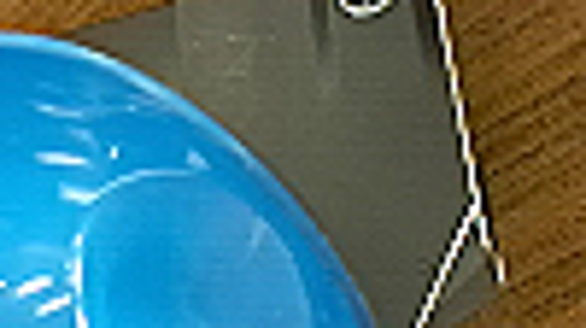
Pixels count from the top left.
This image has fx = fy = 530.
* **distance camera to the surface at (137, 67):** 507 millimeters.
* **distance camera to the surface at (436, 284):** 410 millimeters.
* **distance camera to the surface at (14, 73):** 132 millimeters.
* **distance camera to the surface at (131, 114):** 139 millimeters.
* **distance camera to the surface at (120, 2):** 812 millimeters.
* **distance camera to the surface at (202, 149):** 129 millimeters.
